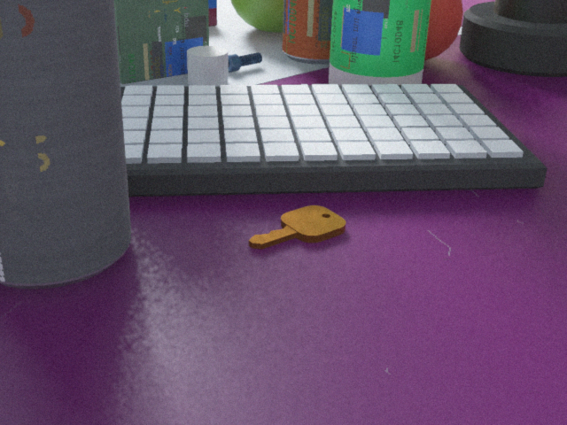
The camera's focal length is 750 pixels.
How far is the key near (x=303, y=227) from pixel (x=451, y=171)? Report lengths in mm.

88

How far is the keyboard near (x=317, y=140) from the bolt near (x=243, y=61)? Report lengths in mm.

181

How far is pixel (x=111, y=258) from the cap near (x=207, y=65)? Report lengths in mm.

236

How far is pixel (x=490, y=159) from pixel (x=550, y=103)? Report lengths in mm.

155

